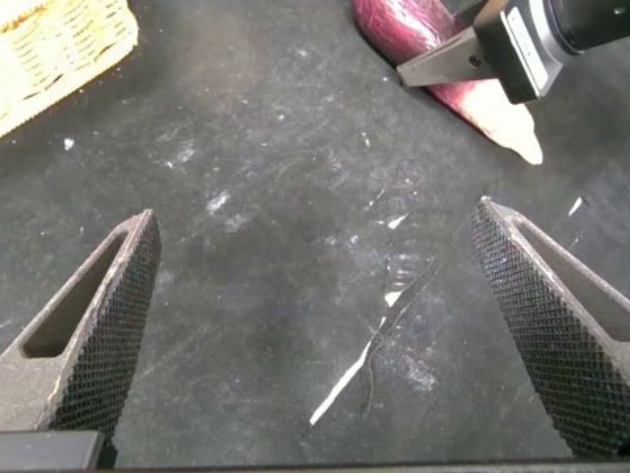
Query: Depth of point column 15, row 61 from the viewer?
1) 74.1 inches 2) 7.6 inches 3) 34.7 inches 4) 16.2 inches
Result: 2) 7.6 inches
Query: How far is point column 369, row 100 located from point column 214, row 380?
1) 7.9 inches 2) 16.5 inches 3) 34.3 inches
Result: 1) 7.9 inches
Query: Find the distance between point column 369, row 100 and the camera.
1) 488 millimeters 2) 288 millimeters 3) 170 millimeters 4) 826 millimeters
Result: 2) 288 millimeters
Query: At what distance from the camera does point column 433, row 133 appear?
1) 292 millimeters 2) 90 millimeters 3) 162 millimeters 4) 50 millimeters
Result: 1) 292 millimeters
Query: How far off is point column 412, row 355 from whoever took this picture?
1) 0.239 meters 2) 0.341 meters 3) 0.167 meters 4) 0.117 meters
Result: 1) 0.239 meters
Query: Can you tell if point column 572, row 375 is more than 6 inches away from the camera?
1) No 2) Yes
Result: 1) No
